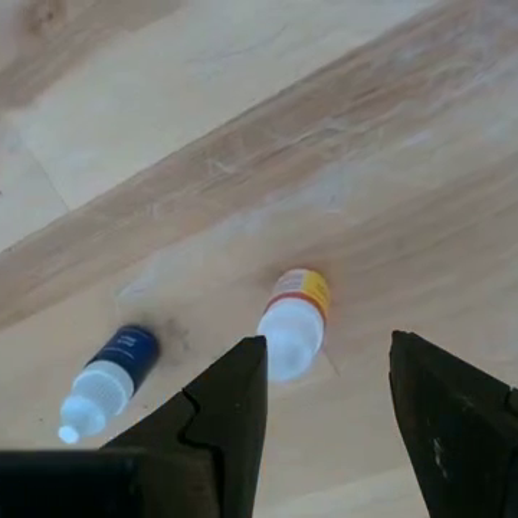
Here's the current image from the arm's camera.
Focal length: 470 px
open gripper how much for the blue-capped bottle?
Looks like 18mm.
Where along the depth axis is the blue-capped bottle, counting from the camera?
It's about 142mm away.
